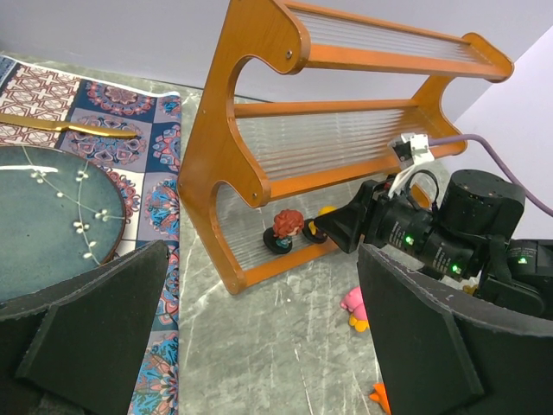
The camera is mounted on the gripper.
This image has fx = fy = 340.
left shift needed to align gripper with the red-haired figurine at x=289, y=220?
A. No B. Yes
Answer:
A
Determine the axial distance between the fingertips and the teal plate at x=62, y=207.
A. 18 centimetres B. 5 centimetres C. 2 centimetres D. 9 centimetres
Answer:
A
Give the horizontal offset in the image from the fingertips to the teal plate at x=62, y=207.
A. right by 26 centimetres B. left by 26 centimetres
Answer:
B
Would the gripper still be short of the red-haired figurine at x=289, y=220 after advancing 48 centimetres in the direction it points?
A. Yes B. No
Answer:
B
